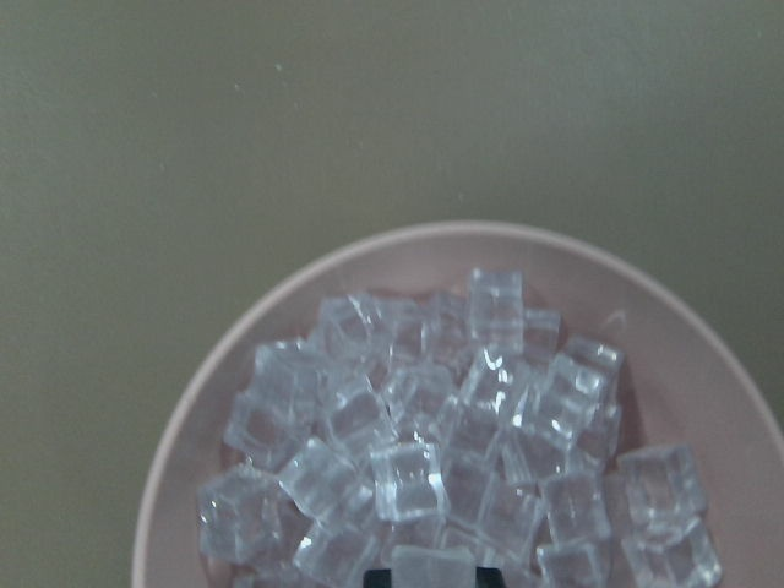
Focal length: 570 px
width of the ice at column 407, row 468	0.9 inches.
estimated depth of the ice at column 407, row 468	8.1 inches.
